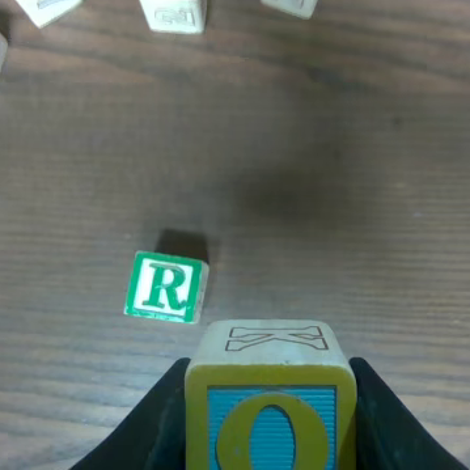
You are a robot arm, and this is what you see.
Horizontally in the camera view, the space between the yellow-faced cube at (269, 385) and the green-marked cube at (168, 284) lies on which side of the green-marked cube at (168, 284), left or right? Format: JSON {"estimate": "right"}
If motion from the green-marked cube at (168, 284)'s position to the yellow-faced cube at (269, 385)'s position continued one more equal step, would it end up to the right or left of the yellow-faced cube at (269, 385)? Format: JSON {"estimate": "right"}
